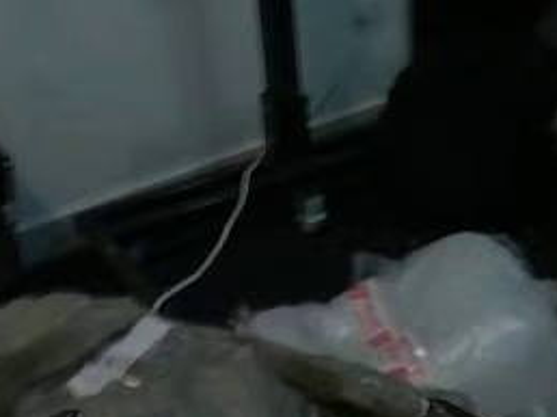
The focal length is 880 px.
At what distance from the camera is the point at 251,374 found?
74.9 centimetres

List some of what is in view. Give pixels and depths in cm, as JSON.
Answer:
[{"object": "small white tag", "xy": [121, 361], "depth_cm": 74.5}]

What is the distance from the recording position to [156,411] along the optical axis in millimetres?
701

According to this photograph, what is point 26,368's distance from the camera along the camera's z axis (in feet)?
2.399

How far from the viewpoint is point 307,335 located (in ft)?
3.706

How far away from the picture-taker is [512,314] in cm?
106.4

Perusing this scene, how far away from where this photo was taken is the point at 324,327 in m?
1.147

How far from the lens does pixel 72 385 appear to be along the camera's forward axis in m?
0.738

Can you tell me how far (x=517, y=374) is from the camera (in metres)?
1.054

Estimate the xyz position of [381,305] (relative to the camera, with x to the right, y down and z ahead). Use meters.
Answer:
(0.131, 0.128, 1.161)
